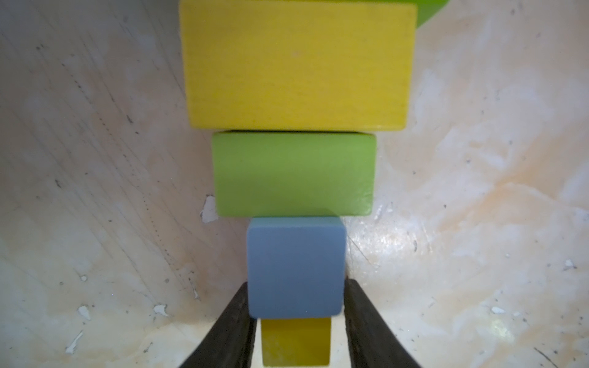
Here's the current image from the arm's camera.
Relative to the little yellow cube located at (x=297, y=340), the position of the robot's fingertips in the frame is higher.
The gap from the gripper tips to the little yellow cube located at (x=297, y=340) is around 2.2 cm.
